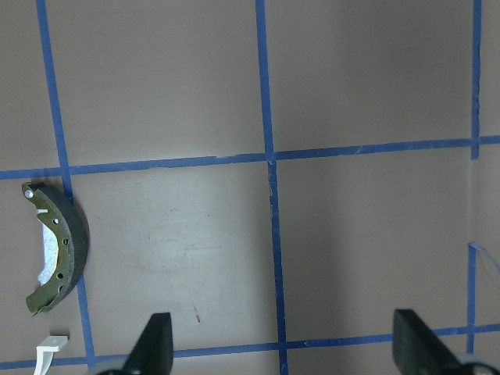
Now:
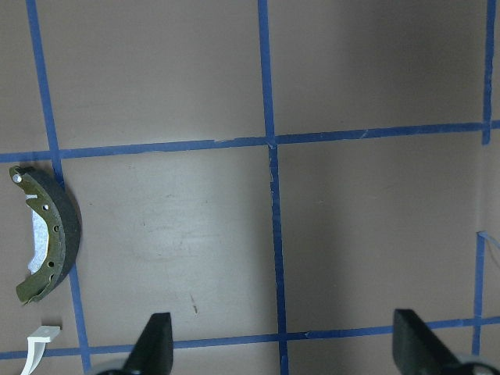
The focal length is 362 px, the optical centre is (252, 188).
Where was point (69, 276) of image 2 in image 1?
[77, 287]
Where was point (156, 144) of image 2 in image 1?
[161, 161]
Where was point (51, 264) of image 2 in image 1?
[60, 276]
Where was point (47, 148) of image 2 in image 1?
[57, 165]
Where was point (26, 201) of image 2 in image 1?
[38, 216]
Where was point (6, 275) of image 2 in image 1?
[16, 286]
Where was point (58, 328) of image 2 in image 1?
[66, 338]
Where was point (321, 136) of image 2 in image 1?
[318, 152]
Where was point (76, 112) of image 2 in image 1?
[86, 130]
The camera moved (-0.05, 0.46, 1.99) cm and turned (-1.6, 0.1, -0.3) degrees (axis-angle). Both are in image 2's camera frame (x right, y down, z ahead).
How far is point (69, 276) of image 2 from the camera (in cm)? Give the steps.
Same point in image 1: (77, 287)
Lens distortion: small
Without the rotation = (77, 287) rotated by (1.6, -0.1, 0.3) degrees = (77, 275)
Shift in x = 77 - 69 = 8 px, too small to triangulate
Depth ≈ 42.2 cm
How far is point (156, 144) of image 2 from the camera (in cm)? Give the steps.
Same point in image 1: (161, 161)
Lens distortion: small
Without the rotation = (161, 161) rotated by (1.6, -0.1, 0.3) degrees = (160, 150)
Shift in y = 150 - 144 = 6 px, too small to triangulate
Depth ≈ 40.0 cm
